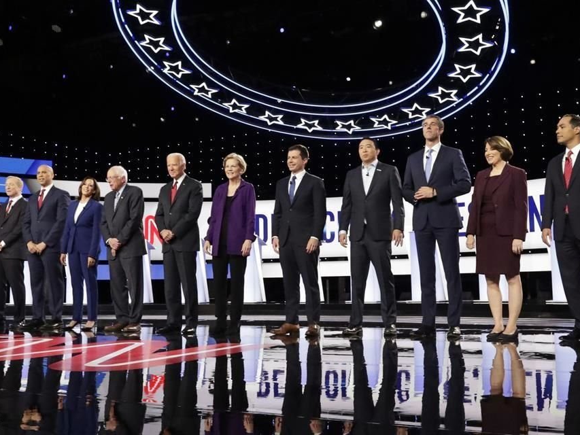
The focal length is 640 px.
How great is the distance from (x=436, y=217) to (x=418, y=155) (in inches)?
19.7

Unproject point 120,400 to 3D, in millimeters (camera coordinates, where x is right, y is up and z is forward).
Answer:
(-597, -647, 2265)

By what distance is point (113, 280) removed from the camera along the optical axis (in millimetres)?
5538

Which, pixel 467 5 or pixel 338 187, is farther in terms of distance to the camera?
pixel 338 187

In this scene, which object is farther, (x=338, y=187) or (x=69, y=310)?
(x=338, y=187)

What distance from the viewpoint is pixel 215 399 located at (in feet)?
7.46

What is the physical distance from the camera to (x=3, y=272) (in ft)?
20.9

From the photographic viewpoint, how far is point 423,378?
2626mm

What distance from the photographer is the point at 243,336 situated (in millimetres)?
4790

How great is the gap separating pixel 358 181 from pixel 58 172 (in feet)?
28.3

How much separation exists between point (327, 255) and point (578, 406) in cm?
712

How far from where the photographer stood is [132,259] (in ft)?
17.7

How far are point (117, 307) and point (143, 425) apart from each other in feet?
12.3

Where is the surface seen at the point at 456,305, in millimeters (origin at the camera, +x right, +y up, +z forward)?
(1140, -603, 4389)

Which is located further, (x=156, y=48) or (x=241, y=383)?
(x=156, y=48)

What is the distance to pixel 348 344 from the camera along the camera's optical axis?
4.06m

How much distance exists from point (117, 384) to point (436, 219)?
2.59 meters

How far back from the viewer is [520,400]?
7.08 ft

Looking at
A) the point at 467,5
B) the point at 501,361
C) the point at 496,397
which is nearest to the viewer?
the point at 496,397

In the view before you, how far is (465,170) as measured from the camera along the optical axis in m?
4.42

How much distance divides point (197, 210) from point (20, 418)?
3314mm

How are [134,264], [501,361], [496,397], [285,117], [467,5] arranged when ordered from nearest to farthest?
[496,397]
[501,361]
[134,264]
[467,5]
[285,117]

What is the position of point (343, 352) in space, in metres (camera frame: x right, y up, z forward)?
(0.30, -0.76, 3.61)
